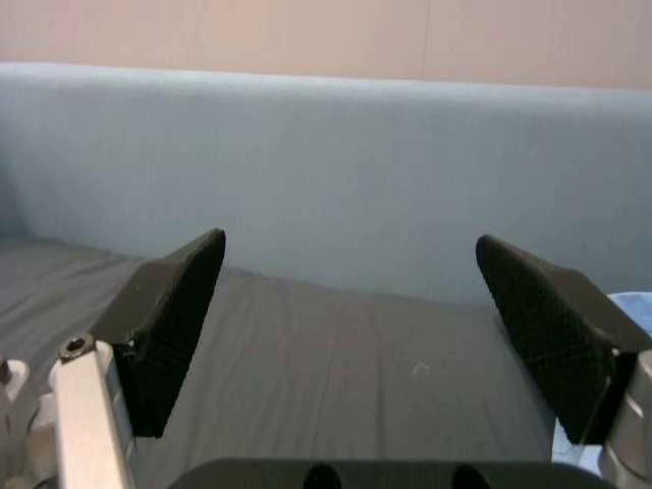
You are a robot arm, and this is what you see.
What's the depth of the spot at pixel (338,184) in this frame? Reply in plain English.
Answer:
Roughly 77.4 cm from the viewpoint.
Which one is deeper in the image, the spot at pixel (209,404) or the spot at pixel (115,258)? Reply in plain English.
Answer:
I'd go with the spot at pixel (115,258).
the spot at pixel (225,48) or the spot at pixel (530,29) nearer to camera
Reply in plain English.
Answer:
The spot at pixel (530,29), it seems.
